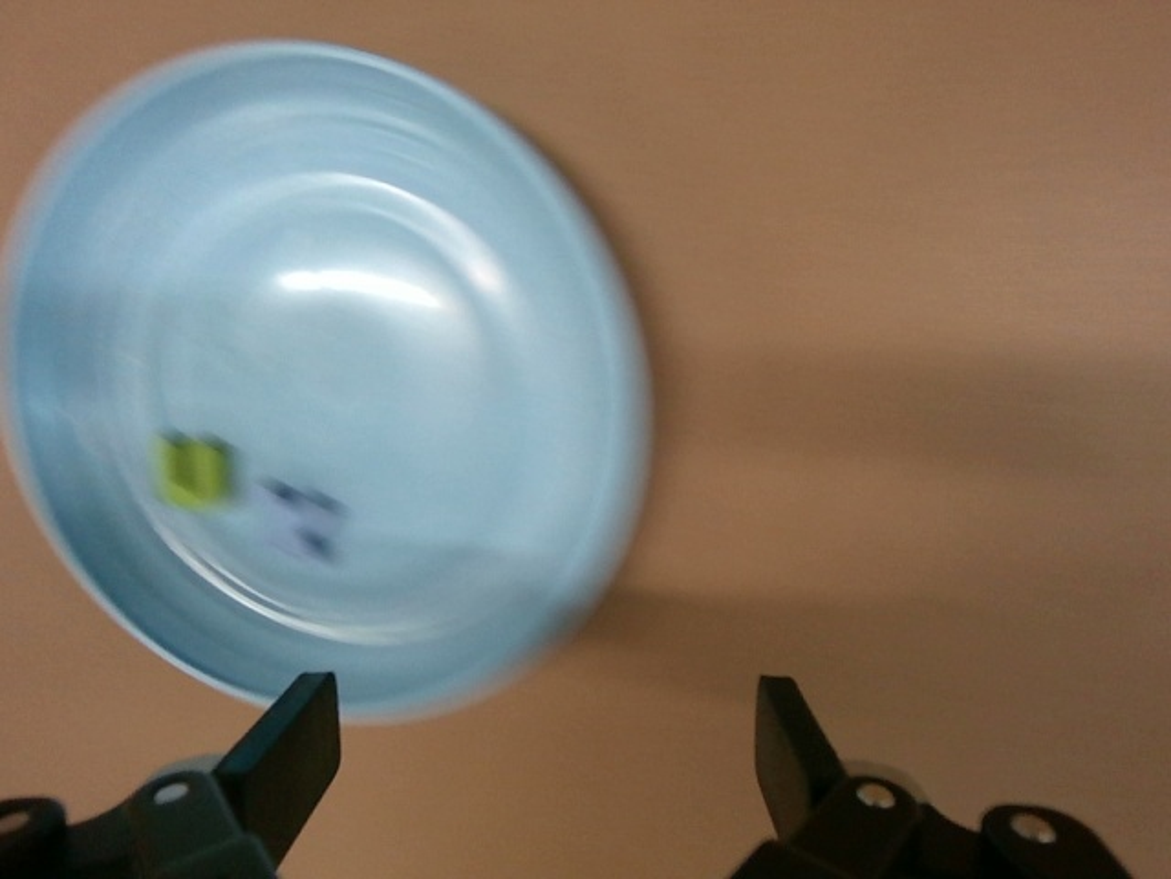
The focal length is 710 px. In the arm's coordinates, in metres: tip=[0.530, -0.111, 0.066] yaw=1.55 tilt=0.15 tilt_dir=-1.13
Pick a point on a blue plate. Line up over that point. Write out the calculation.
Blue plate: at (326, 376)
Where the gripper would land: (588, 603)
Offset right in the image ≈ -0.084 m
Offset up in the image ≈ 0.075 m
Image right, in the arm's axes = (cos(yaw), sin(yaw)) = (cos(1.55), sin(1.55)) = (0.021, 1.000)
Image up, in the arm's axes = (-sin(yaw), cos(yaw)) = (-1.000, 0.021)
Move = offset right × image right + offset up × image up = -0.084 × (0.021, 1.000) + 0.075 × (-1.000, 0.021) = (-0.077, -0.082) m
Goal = tip + move = (0.530, -0.111) + (-0.077, -0.082) = (0.453, -0.193) m
Distance to move = √((-0.077)² + (-0.082)²) = 0.112 m
Already lined up (within 0.02 m)? 0.112 ≥ 0.02, so no
